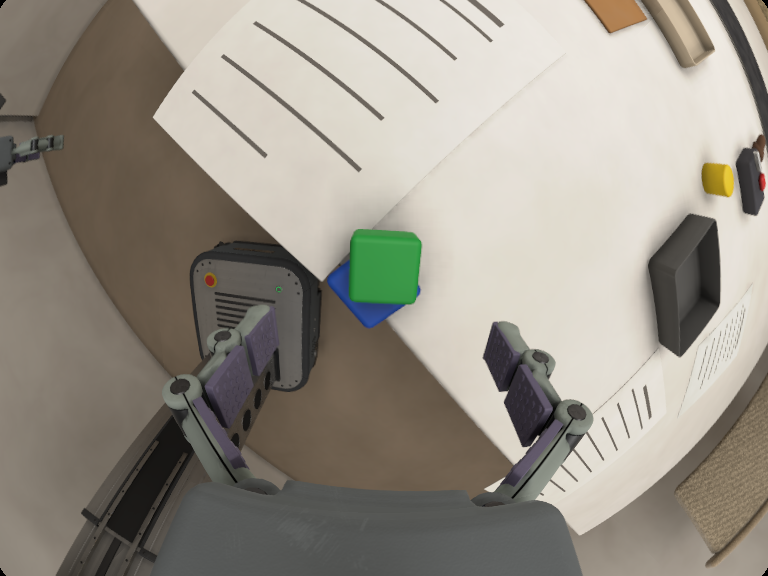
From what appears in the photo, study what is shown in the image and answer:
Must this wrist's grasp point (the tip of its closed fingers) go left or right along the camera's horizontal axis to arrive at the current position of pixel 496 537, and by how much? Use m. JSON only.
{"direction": "right", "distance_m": 0.020}

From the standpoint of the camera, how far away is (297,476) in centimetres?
142.0

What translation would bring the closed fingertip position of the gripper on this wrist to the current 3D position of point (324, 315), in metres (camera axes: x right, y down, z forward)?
(-0.226, 0.082, 0.932)

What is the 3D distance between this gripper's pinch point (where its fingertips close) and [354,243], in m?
0.076

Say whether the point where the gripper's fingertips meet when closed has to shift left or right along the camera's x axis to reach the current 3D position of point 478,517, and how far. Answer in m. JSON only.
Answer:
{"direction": "right", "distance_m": 0.017}

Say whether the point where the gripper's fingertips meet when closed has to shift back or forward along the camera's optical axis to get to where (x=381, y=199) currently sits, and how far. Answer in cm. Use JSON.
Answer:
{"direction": "forward", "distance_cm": 9.0}

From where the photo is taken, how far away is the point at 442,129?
0.686 ft

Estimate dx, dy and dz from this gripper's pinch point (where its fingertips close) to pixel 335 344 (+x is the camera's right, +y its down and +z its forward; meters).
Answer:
(-0.192, 0.202, 0.973)

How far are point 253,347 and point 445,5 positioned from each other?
0.309m

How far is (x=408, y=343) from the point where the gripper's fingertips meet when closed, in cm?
14.3

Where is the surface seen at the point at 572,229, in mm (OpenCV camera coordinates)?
(187, -58, 238)

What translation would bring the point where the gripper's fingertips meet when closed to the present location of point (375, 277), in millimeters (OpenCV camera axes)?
(-5, -30, 61)

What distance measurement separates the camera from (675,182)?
0.213 meters

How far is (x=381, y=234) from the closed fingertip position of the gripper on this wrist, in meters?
0.085

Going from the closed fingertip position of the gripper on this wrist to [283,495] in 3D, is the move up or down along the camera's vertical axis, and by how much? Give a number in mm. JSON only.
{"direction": "down", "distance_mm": 18}

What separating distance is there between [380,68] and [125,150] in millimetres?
1394

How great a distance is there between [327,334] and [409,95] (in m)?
0.990

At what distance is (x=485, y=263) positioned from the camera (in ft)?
0.816

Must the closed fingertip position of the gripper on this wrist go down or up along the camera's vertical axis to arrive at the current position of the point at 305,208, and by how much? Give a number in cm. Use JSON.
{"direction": "up", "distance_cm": 8.9}

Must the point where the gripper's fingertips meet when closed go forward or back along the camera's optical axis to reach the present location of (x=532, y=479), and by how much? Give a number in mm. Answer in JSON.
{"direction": "back", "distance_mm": 80}
